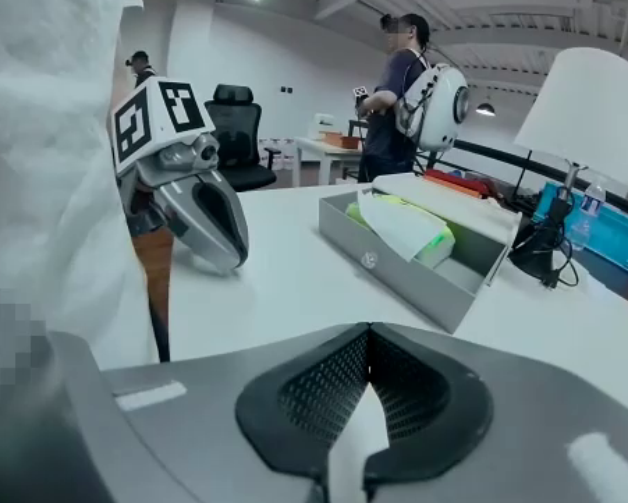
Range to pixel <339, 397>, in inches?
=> Roughly 3 in.
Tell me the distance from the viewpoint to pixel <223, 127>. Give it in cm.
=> Close to 157 cm.
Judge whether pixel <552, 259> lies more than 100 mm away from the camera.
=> yes
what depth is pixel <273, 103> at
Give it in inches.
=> 117 in, roughly.
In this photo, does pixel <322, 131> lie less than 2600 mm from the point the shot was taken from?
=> yes
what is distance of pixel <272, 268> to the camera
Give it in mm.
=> Roughly 263 mm from the viewpoint.
